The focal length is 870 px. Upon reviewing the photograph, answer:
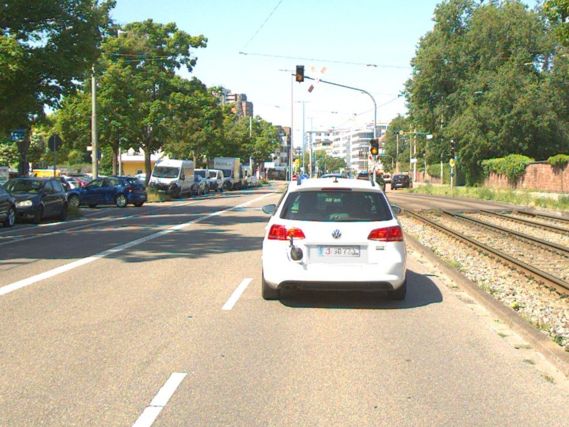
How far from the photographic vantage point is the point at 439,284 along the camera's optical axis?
40.2 feet

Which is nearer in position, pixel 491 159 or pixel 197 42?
pixel 197 42

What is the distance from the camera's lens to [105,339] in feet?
26.9

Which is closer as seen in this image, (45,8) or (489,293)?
(489,293)

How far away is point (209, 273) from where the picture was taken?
13.5 metres

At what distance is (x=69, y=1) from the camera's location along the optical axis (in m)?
32.2

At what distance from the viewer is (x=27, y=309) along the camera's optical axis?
32.8 ft

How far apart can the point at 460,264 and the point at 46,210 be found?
2008 centimetres

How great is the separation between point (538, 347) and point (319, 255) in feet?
9.16

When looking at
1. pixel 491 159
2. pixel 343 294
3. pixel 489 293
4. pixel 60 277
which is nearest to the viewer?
pixel 343 294

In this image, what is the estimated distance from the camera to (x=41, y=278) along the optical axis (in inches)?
505

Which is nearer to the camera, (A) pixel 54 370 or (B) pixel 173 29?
(A) pixel 54 370

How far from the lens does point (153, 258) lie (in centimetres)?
1575

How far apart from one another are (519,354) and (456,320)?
1684 mm

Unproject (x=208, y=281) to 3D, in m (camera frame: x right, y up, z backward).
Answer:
(-1.06, -0.91, -12.45)

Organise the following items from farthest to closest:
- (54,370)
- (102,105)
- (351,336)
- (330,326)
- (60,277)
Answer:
(102,105) → (60,277) → (330,326) → (351,336) → (54,370)

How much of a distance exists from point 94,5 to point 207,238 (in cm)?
1508

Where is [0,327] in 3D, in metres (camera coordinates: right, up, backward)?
(-2.78, -1.06, -8.89)

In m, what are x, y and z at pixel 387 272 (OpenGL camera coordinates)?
(1.11, -0.61, -9.46)

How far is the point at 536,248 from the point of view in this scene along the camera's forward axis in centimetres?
1820

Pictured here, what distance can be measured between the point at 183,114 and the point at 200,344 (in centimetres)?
6206

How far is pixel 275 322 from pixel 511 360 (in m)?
2.82

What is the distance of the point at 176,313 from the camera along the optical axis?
9.64 m
